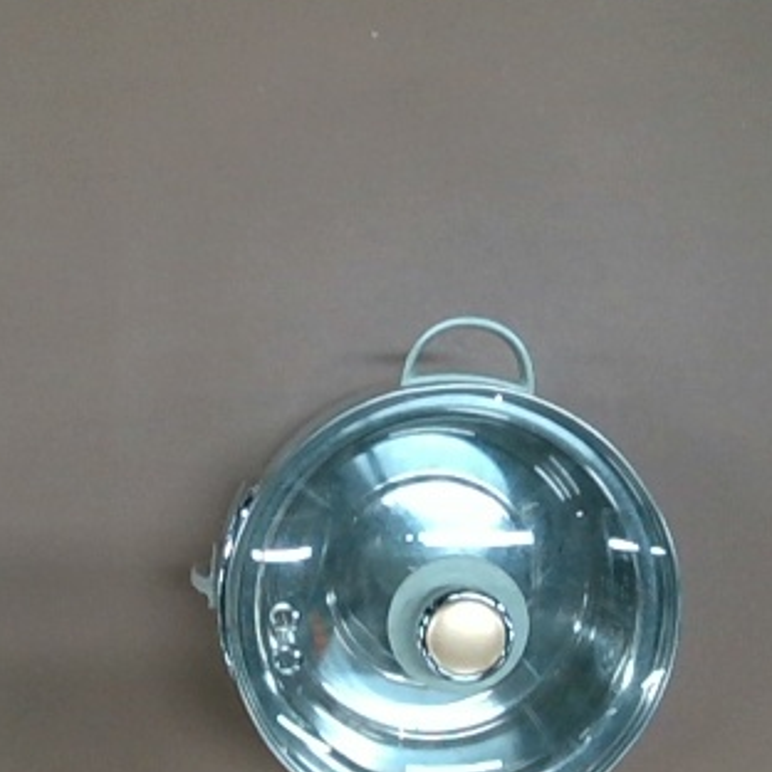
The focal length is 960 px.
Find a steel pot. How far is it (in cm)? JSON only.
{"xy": [441, 590], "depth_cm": 46.1}
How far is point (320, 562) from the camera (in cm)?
58.1
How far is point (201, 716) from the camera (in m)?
0.637
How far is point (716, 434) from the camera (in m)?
0.633
